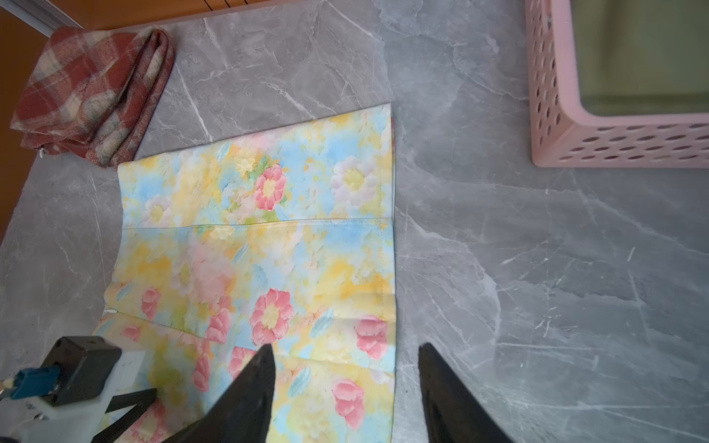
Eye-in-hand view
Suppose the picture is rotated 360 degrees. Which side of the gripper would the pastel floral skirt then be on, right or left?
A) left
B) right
A

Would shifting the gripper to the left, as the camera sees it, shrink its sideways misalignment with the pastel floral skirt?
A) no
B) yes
B

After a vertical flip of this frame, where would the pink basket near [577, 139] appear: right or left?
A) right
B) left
A

